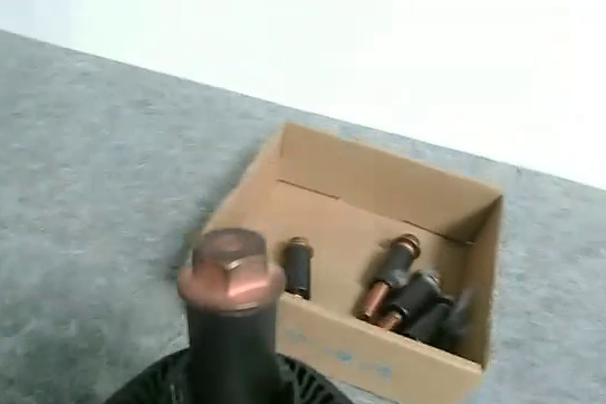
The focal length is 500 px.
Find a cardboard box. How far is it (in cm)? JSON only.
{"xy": [349, 195], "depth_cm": 37.3}
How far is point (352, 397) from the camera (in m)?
0.267
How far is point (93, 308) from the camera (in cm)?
28.6
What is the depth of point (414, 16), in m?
0.392
